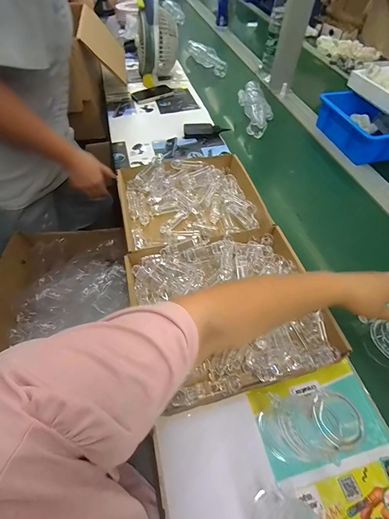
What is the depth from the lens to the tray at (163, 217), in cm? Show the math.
Opposite edges: (121, 214), (258, 194)
Real span parallel to the image plane ≈ 32.2 cm
Span in pixels = √((258 - 121)² + (214 - 194)²) = 138 px
Focal length ≈ 270 px
Depth = focal length × real span / span in pixels = 270 × 32.2 / 138 = 63.0 cm
